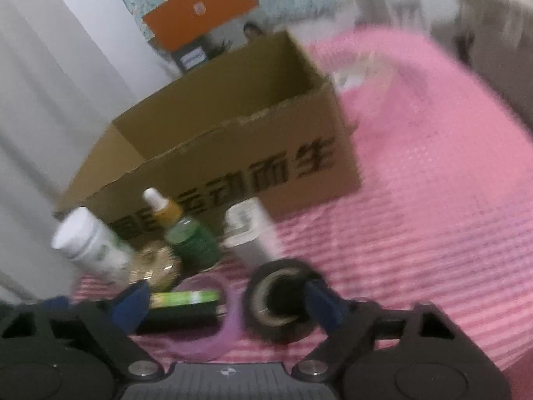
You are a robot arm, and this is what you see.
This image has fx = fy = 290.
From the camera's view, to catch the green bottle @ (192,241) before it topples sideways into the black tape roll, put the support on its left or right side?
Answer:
Right.
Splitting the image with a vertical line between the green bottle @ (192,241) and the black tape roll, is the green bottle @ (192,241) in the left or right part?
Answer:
Left.
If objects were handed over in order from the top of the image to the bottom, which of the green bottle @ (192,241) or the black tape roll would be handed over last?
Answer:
The black tape roll.
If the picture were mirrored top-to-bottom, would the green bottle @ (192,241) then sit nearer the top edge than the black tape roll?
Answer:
No.
